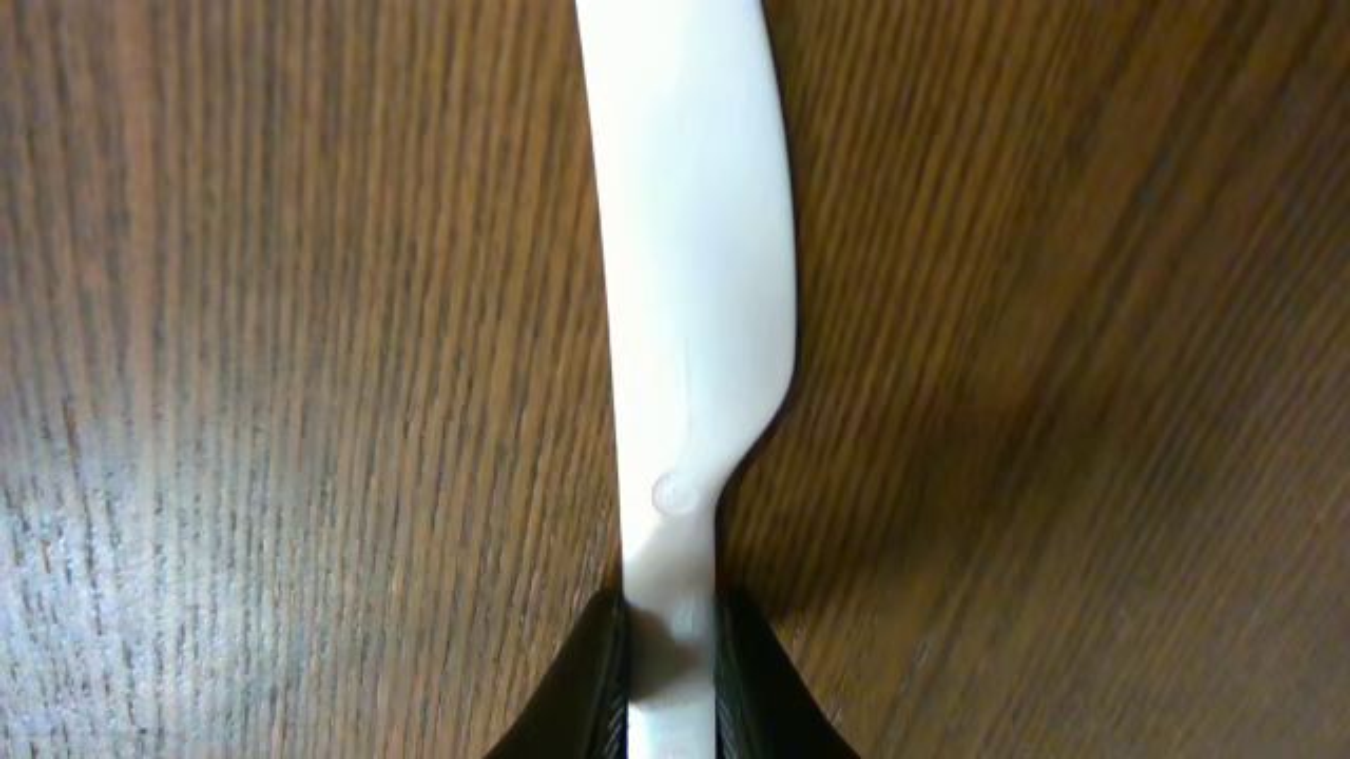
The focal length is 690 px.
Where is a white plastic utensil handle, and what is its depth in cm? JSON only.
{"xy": [682, 87], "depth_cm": 7.1}
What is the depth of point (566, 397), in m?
0.084
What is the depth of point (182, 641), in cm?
9.0
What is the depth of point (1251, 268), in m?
0.089
